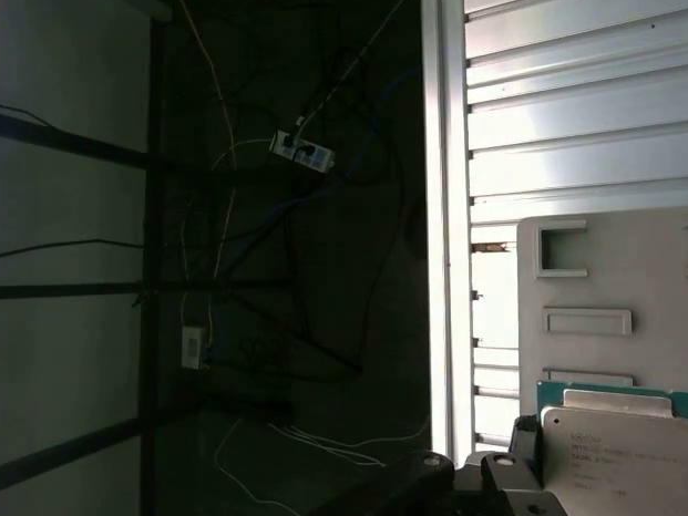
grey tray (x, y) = (611, 276)
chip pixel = (627, 452)
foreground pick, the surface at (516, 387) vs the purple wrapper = can't see any purple wrapper
